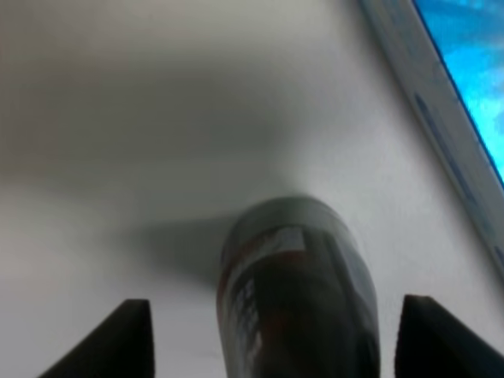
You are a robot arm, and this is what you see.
(1) What would it take, sideways and vertically, for the arm to point at the toothpaste box located at (x=471, y=111)?
Solution: Right 45 millimeters, up 48 millimeters
(2) What's the remaining forward stroke to the toothpaste box located at (x=471, y=111)?
Solution: 25 millimeters
